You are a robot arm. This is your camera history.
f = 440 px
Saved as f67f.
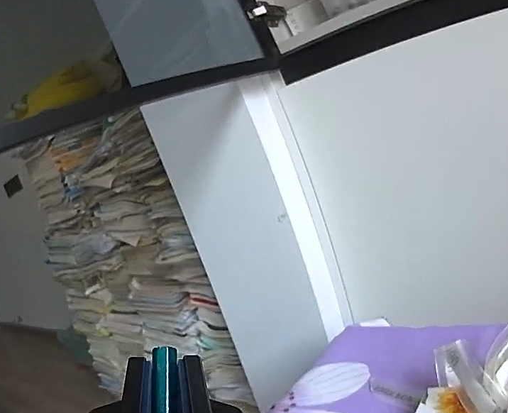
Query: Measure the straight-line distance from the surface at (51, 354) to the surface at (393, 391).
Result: Roughly 2.323 m.
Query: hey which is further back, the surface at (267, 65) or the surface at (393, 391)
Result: The surface at (267, 65) is deeper.
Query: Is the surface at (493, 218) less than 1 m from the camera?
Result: Yes
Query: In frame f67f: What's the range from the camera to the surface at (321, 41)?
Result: That's 0.643 m.
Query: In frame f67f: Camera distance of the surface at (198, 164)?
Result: The camera is 0.761 m from the surface at (198, 164).
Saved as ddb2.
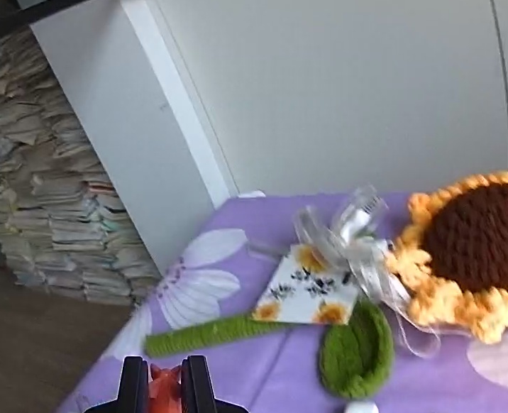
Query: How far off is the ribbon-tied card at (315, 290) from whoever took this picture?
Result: Roughly 0.369 m.
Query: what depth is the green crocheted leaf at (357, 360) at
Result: 0.311 m.
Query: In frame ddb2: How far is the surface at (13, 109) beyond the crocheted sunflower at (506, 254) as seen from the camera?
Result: The gap is 0.764 m.
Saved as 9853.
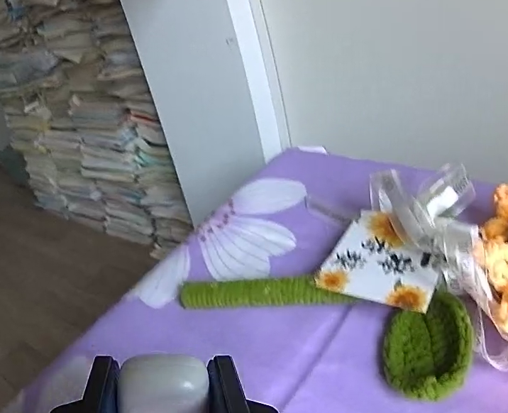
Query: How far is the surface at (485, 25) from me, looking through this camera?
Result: Estimated at 0.509 m.
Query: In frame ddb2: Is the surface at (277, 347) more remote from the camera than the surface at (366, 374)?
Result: Yes
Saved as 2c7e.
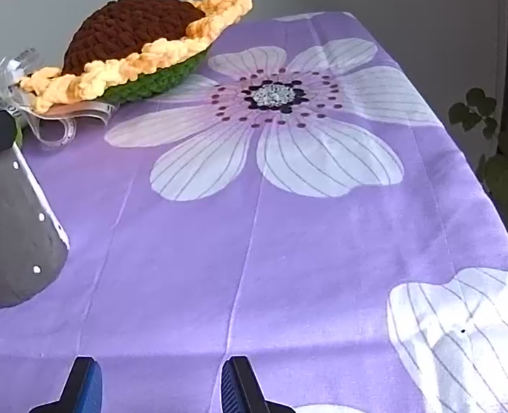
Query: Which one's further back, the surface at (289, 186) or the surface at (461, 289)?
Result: The surface at (289, 186).
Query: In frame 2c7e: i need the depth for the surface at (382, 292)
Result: Looks like 0.180 m.
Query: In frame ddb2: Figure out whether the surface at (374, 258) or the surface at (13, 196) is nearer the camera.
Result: The nearer one is the surface at (374, 258).
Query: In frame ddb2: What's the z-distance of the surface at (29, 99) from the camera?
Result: The depth is 0.982 m.
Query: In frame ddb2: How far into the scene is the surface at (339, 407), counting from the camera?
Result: The surface at (339, 407) sits about 0.299 m away.
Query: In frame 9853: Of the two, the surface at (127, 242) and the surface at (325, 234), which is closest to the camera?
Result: That's the surface at (325, 234).
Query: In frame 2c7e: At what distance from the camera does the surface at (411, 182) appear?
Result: Depth: 0.233 m.
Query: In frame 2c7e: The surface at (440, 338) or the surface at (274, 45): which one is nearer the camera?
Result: It looks like the surface at (440, 338) is nearer.
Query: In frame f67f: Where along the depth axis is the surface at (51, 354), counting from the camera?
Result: The surface at (51, 354) sits about 2.193 m away.
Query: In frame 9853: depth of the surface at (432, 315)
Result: About 0.284 m from the camera.
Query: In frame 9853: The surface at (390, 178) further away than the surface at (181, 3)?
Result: No
